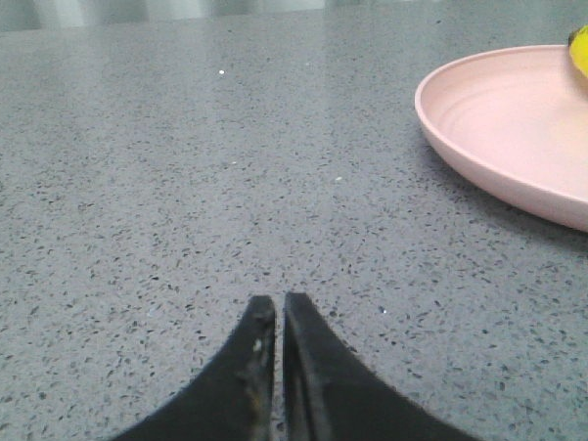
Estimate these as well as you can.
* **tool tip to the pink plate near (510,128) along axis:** 7.2 in.
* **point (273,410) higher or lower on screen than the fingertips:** Lower.
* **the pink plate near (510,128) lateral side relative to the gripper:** Right.
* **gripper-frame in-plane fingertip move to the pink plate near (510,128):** Right: 5.5 in, up: 0.8 in.
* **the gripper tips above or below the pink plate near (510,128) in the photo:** Below.
